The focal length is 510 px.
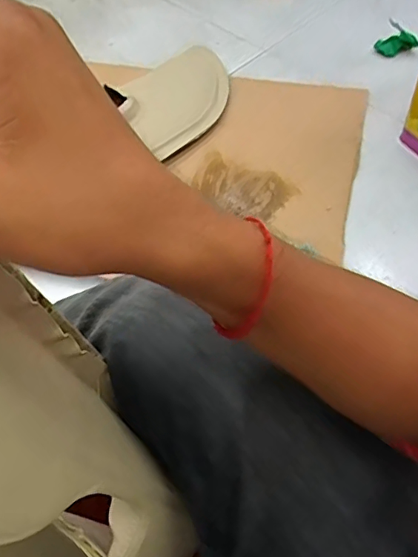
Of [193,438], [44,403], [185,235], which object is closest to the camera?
[185,235]

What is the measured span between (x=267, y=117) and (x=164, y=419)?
851 millimetres

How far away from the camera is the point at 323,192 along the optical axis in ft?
2.947

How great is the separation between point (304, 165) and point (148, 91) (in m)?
0.353

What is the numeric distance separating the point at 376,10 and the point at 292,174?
46.6 cm

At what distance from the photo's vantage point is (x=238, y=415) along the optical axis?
324mm

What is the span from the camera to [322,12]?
1.309 metres

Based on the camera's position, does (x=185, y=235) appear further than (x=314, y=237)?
No

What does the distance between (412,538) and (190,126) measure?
839 millimetres

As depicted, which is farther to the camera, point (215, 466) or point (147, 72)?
point (147, 72)

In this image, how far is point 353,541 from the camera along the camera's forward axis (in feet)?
1.143

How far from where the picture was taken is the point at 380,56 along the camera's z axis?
1.119 metres

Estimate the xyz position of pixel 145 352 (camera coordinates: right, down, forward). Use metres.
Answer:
(-0.043, 0.050, 0.343)

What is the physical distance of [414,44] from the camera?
1063 millimetres

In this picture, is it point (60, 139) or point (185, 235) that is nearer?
point (60, 139)

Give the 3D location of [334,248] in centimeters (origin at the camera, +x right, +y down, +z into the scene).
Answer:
(21.4, -5.1, 86.6)

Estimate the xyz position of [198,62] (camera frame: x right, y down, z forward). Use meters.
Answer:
(-0.021, -0.455, 1.089)

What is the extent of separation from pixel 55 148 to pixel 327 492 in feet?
0.955

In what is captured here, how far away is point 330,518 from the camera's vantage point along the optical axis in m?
0.343

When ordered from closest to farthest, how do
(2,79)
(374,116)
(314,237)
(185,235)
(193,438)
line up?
(2,79), (185,235), (193,438), (314,237), (374,116)

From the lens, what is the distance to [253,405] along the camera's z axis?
0.327 metres

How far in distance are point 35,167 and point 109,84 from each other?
97.3 centimetres

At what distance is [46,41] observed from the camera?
167 millimetres
